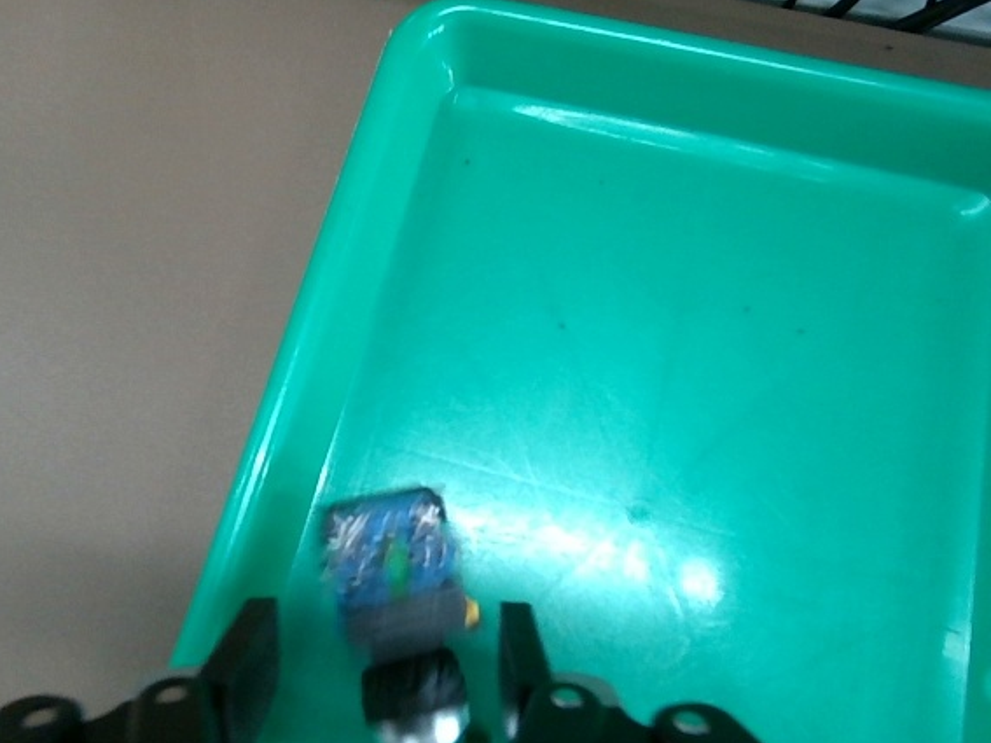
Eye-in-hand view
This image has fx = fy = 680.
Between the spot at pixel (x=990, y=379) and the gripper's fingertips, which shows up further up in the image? the spot at pixel (x=990, y=379)
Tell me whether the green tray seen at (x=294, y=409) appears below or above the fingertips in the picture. above
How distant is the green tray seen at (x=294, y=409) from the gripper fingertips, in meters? approx. 0.084 m
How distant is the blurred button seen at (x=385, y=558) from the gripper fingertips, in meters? approx. 0.025 m
